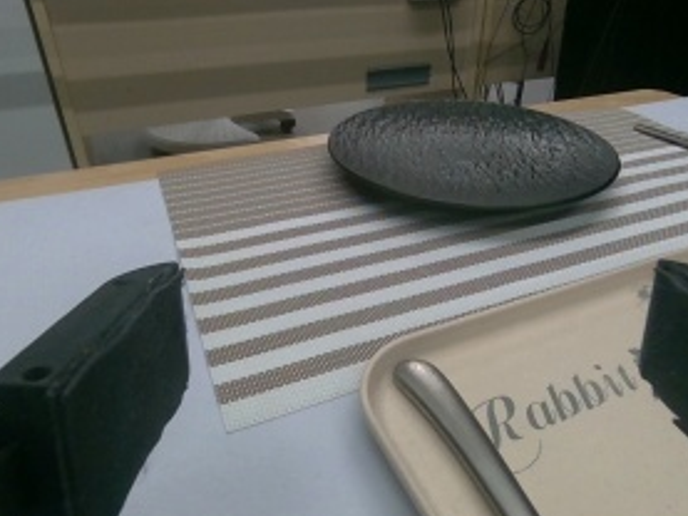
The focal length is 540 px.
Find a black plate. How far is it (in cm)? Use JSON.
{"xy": [455, 152], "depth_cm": 41.1}
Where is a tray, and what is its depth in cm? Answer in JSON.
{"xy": [627, 489], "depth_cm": 18.0}
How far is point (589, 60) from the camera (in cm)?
143.8
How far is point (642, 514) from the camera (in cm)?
17.2
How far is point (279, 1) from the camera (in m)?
1.34
